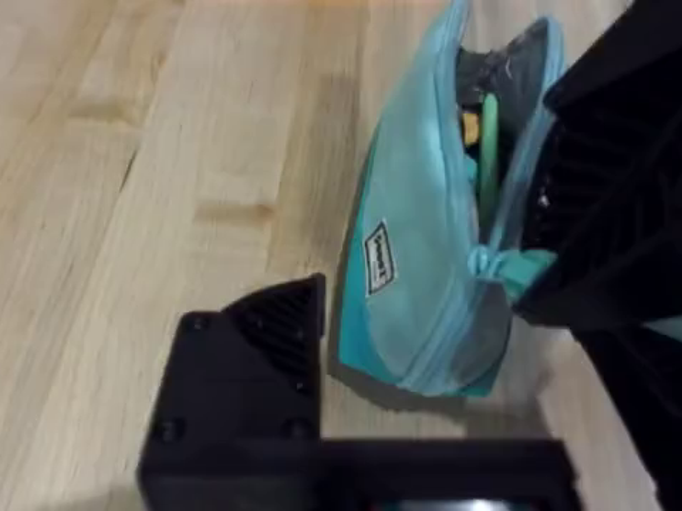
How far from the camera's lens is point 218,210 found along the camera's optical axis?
0.306 metres

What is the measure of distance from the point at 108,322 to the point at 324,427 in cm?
12.3

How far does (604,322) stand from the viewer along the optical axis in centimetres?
14.2

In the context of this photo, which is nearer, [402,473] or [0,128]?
[402,473]

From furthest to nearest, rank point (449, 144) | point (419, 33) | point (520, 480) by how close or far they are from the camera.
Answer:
point (419, 33) → point (449, 144) → point (520, 480)

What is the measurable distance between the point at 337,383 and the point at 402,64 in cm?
24.9

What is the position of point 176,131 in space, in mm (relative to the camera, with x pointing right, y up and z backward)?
(-105, 79, -329)

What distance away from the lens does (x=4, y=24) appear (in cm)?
34.8

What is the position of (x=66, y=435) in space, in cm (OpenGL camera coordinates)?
(-12.8, -8.3, -23.6)

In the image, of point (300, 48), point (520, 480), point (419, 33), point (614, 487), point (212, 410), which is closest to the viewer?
point (520, 480)

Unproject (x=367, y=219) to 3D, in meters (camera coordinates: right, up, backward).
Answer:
(0.012, 0.017, -0.241)

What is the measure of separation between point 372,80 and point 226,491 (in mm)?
325

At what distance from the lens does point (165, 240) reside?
29.1 centimetres

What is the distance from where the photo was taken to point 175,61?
1.169 ft

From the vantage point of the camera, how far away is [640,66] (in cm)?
13.6

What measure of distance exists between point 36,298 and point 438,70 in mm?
226

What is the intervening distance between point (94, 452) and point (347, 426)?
120mm

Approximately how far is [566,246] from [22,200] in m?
0.284

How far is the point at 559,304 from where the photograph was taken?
0.461 feet

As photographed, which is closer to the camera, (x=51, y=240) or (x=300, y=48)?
(x=51, y=240)

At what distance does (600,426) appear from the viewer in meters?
0.282

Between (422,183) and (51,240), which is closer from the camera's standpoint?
(422,183)

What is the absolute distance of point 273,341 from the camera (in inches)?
6.27
